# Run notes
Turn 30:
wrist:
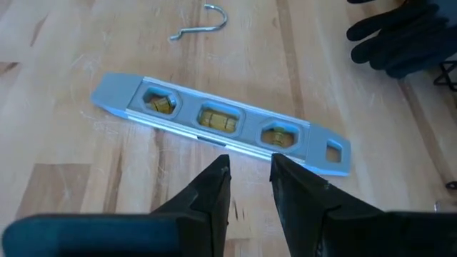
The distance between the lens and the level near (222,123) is 19.9 cm.
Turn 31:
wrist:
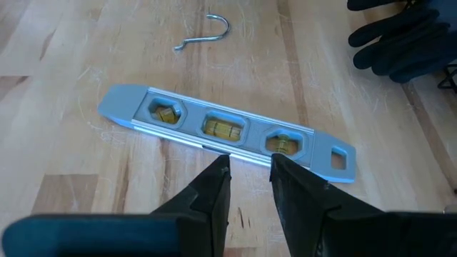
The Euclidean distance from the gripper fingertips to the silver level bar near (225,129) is 9.6 cm.
